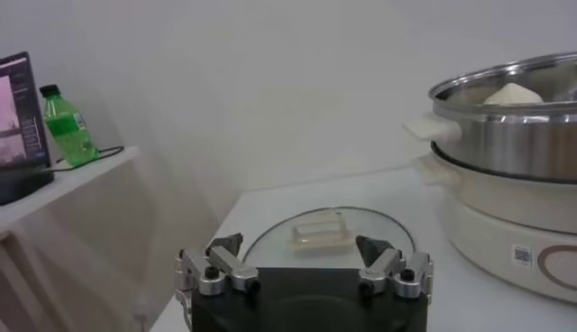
How far is the screen from where the picture was taken in centimeters? Roughly is fine. Tell me briefly.
The screen is at a depth of 67 cm.
Guess how far the steamer is from the lens. Measure in centimeters. Roughly is fine. Tell me briefly.
The z-distance from the camera to the steamer is 29 cm.
open gripper how much for the green bottle in centimeters? Roughly is fine. Tell me briefly.
The green bottle is approximately 7 cm in width.
